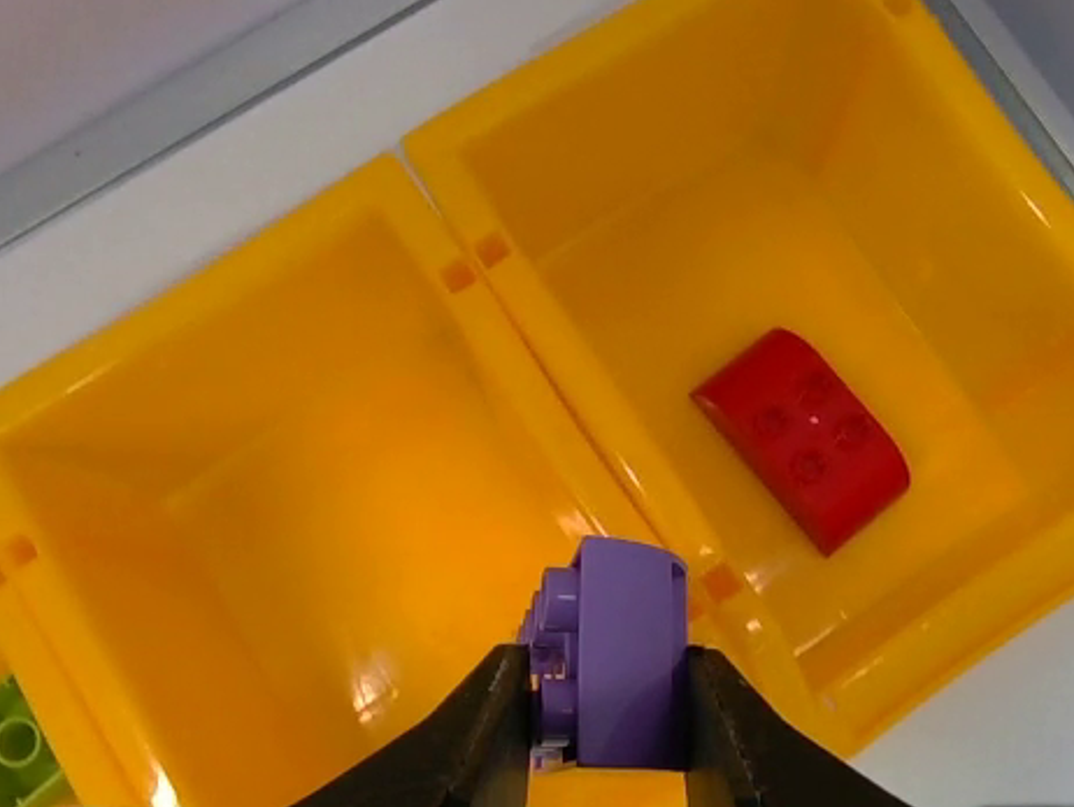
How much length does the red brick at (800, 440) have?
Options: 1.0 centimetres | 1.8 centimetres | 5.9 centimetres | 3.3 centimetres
5.9 centimetres
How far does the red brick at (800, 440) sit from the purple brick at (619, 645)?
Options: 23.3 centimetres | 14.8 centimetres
14.8 centimetres
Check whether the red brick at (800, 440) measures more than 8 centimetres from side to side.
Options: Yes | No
No
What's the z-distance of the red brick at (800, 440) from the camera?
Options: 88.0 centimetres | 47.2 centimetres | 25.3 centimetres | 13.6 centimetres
25.3 centimetres
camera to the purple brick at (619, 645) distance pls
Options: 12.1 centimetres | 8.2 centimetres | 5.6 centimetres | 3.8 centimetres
12.1 centimetres
